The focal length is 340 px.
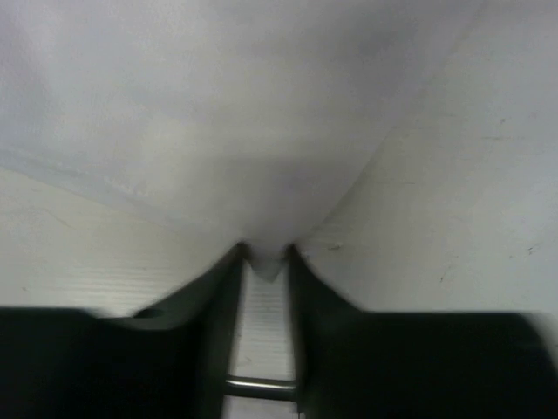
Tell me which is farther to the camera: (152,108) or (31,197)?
(31,197)

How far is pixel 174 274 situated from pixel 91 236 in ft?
0.135

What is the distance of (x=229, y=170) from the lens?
0.422 ft

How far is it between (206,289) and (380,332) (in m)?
0.068

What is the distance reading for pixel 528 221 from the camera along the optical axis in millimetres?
126

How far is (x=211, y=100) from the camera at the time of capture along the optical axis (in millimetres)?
114

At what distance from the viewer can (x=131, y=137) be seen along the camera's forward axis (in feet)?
0.411

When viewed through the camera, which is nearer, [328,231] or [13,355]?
[13,355]

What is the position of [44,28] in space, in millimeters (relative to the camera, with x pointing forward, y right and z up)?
(107, -75, 59)

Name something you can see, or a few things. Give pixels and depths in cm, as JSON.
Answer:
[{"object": "white cloth", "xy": [261, 131], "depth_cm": 11.8}]

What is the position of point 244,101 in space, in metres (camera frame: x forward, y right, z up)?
(0.113, -0.012, 0.037)

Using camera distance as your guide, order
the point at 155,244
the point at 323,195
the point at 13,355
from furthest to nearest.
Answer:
the point at 155,244 > the point at 323,195 > the point at 13,355

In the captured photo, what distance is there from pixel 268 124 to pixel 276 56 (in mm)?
22

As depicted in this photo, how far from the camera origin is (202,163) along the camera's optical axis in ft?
0.420

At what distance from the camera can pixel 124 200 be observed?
0.142m

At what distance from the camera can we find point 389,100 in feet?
0.354

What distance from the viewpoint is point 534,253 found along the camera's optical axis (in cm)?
13.4

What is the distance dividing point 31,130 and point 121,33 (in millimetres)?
56
